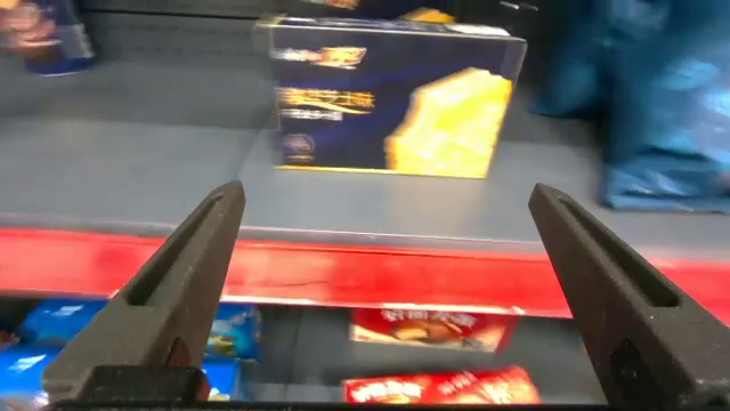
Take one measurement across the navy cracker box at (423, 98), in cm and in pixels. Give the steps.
Actual span ~ 17.6 cm
Opposite edges: (276, 91), (507, 102)
Apparent span = sqrt((507 - 276)**2 + (102 - 91)**2) = 231 px
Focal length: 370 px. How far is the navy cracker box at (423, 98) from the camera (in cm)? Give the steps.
Depth = focal length * actual span / apparent span = 370 * 17.6 / 231 = 28.2 cm
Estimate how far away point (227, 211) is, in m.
0.108
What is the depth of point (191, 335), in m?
0.082
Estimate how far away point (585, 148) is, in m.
0.364
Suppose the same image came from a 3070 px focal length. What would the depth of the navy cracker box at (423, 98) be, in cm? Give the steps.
Depth = focal length * actual span / apparent span = 3070 * 17.6 / 231 = 233.9 cm
